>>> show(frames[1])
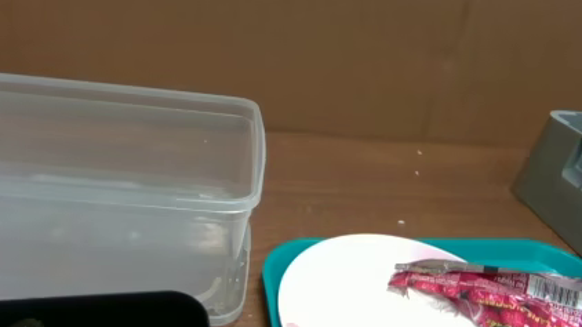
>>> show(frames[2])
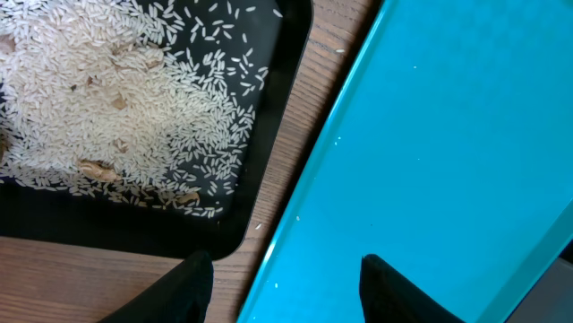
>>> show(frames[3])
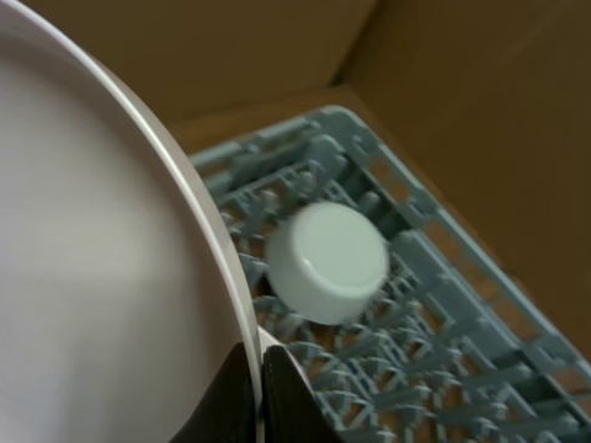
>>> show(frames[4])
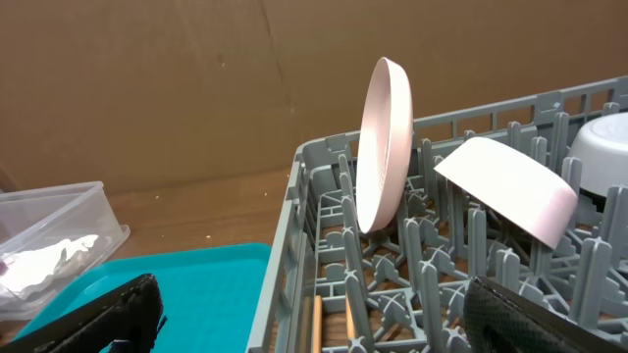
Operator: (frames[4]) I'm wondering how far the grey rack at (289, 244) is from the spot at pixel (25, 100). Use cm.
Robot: Around 73.2 cm.
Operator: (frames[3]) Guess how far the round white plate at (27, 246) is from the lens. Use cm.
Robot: I'd estimate 11.5 cm.
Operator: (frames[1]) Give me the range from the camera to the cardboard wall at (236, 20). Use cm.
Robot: 54.9 cm, roughly.
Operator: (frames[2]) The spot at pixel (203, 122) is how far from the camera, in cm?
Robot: It's 20.1 cm away.
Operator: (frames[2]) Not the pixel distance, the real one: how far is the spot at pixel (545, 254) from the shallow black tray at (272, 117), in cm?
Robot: Somewhere around 33.8 cm.
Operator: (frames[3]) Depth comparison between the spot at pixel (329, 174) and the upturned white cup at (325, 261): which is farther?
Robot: The spot at pixel (329, 174).
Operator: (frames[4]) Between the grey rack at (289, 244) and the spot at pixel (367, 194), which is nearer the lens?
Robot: The grey rack at (289, 244) is nearer the lens.
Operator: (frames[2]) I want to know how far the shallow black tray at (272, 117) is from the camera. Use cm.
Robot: The shallow black tray at (272, 117) sits about 18.4 cm away.
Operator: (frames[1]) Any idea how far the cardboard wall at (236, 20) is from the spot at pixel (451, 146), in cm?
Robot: The distance is about 35.6 cm.
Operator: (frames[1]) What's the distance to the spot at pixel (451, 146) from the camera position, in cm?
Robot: 66.8 cm or so.
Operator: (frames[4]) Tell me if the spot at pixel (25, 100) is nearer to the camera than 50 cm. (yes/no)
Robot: no
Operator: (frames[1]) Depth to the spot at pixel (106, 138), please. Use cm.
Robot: 41.3 cm or so.
